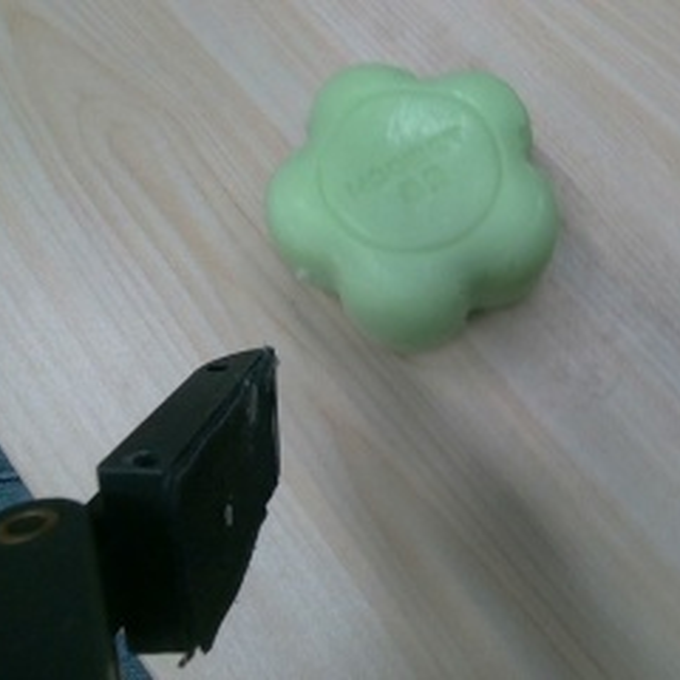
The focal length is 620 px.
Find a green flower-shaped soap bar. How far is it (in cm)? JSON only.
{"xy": [412, 208], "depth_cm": 12.9}
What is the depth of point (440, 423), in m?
0.154
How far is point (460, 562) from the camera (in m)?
0.146
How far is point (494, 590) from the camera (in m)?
0.145
